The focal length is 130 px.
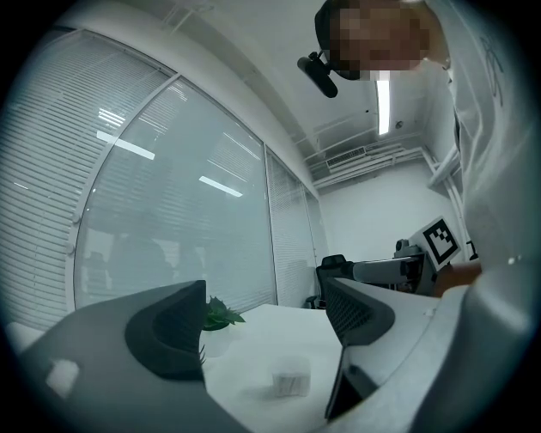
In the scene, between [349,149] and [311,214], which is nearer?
[311,214]

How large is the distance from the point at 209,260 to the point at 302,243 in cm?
116.0

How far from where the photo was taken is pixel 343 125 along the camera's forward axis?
6.818 ft

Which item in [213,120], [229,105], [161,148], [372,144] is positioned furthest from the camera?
[372,144]

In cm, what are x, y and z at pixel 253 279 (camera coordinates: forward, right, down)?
(75.0, -10.3, 39.0)

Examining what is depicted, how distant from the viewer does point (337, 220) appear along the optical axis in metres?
2.809

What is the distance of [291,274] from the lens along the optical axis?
1108mm

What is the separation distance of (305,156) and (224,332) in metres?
3.356

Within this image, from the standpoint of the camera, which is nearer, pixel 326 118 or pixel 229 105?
pixel 229 105

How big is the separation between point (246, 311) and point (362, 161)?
314.5 cm

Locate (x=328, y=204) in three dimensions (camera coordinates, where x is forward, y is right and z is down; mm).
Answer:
(3024, 1420, -287)

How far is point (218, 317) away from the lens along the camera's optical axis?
0.283 meters

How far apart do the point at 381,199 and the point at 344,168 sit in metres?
1.105

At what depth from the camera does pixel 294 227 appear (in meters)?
1.412

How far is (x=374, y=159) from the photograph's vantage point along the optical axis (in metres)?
2.184

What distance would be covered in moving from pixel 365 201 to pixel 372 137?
149.6 cm

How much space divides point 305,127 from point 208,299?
9.157ft

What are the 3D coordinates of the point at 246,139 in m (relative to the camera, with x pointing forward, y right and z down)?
(1.086, -0.224, -0.709)

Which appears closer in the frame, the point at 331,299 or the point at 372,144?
the point at 331,299

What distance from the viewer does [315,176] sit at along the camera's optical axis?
3.124 m

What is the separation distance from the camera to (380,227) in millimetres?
2271

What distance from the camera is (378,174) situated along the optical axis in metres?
2.523

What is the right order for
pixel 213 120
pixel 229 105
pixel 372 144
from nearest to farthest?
pixel 213 120
pixel 229 105
pixel 372 144
